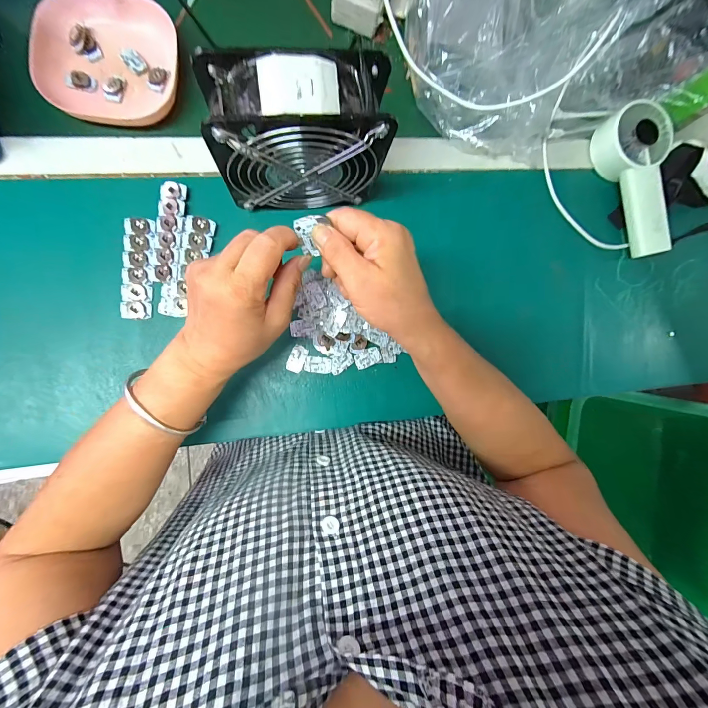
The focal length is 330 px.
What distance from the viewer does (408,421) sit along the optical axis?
393mm

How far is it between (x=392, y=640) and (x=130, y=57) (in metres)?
0.587

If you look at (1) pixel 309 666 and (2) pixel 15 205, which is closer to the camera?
(1) pixel 309 666

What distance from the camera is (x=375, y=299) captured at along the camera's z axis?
0.233 metres

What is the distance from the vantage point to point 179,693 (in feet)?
0.523

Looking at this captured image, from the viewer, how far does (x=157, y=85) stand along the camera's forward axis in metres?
0.368

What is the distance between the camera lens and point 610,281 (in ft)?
1.429

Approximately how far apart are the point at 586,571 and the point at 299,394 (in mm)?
283

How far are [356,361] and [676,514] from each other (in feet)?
3.291

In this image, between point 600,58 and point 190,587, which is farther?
point 600,58

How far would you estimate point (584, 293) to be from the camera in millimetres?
420

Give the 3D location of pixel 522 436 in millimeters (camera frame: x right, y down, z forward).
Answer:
(142, 69, 277)

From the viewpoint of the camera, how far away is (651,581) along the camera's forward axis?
0.670 ft

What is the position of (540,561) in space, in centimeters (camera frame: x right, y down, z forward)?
(11.5, 12.8, 20.3)

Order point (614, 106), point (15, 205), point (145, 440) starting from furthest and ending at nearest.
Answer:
point (614, 106)
point (15, 205)
point (145, 440)

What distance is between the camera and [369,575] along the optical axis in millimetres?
211

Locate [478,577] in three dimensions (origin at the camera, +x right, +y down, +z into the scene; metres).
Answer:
(0.074, 0.133, 0.196)

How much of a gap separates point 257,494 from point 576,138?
0.553 m

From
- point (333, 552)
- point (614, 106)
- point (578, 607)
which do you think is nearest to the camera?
point (578, 607)

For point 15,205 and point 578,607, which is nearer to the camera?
point 578,607

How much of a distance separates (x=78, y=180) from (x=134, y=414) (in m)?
0.290

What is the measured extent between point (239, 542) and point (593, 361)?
0.453 metres

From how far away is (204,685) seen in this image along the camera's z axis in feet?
0.527
